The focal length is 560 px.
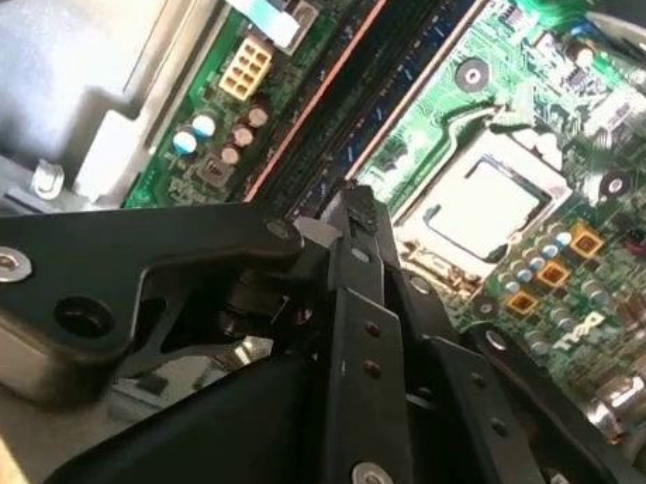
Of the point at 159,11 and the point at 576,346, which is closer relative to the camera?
the point at 159,11

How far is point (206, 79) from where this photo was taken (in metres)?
0.195

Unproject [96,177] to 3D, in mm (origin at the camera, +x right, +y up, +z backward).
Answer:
(-90, 26, -223)

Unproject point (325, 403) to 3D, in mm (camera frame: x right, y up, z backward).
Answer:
(0, -21, -73)

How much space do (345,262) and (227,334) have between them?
0.091 feet

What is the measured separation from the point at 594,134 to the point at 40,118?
215 mm

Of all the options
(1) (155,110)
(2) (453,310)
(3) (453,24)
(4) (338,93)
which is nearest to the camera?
(3) (453,24)

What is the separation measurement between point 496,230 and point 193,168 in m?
0.121

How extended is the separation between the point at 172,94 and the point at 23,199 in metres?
0.070

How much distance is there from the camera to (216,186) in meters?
0.210

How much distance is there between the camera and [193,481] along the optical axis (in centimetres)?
6.1

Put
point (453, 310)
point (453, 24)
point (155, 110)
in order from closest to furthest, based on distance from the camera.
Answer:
point (453, 24) < point (155, 110) < point (453, 310)

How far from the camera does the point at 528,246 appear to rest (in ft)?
0.742

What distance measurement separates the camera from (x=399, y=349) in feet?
0.298

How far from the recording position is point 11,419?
0.211 feet

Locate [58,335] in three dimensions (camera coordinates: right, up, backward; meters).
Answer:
(-0.031, -0.011, -0.065)

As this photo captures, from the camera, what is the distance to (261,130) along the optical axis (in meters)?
0.197

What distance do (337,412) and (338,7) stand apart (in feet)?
0.485

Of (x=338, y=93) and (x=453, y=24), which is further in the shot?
(x=338, y=93)

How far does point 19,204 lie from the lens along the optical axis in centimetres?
22.4

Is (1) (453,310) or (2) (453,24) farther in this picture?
(1) (453,310)

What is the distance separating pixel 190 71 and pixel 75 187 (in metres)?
0.069

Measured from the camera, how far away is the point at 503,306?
9.70 inches
